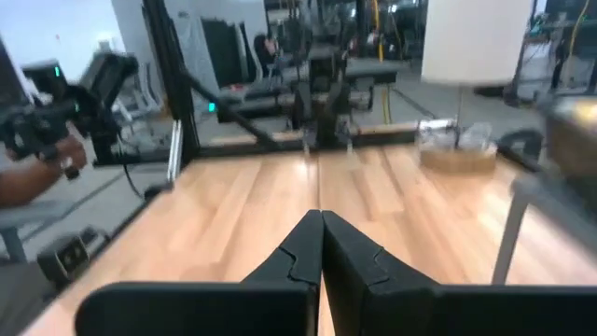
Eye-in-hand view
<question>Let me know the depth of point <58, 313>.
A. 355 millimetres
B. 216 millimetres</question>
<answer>A.</answer>
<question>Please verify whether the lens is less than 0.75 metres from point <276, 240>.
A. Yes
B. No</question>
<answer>A.</answer>
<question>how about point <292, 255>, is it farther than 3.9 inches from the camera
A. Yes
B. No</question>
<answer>B.</answer>
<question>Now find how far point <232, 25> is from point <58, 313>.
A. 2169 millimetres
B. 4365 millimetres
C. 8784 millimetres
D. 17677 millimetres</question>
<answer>B.</answer>
